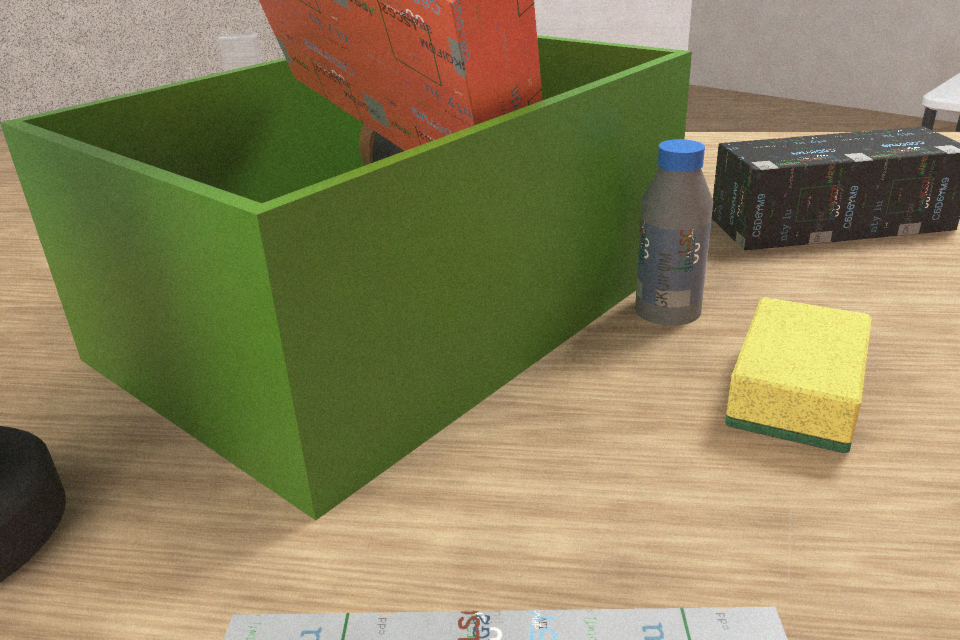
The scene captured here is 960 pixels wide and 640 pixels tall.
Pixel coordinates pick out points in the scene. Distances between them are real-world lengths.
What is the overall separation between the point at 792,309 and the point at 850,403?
0.101 m

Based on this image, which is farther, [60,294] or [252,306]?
[60,294]

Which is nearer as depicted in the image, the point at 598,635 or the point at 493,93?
the point at 598,635

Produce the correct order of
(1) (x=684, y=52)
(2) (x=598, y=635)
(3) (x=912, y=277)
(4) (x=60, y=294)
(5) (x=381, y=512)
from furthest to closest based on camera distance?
1. (3) (x=912, y=277)
2. (1) (x=684, y=52)
3. (4) (x=60, y=294)
4. (5) (x=381, y=512)
5. (2) (x=598, y=635)

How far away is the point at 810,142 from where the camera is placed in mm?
693

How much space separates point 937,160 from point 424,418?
19.41 inches

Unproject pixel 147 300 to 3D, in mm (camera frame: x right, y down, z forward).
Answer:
(-185, -11, 441)

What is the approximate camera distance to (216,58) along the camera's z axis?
3.189 metres

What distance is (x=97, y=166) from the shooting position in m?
0.413

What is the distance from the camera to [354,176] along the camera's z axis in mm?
366

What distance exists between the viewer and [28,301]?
0.648 metres

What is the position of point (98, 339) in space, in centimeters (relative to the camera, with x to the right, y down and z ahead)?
(-25.0, 1.3, 52.1)

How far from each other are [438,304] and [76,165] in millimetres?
210

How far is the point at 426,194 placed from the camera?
15.91 inches

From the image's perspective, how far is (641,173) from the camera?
1.875ft

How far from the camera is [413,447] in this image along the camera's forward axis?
0.459 meters

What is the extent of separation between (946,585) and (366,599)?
0.865 ft
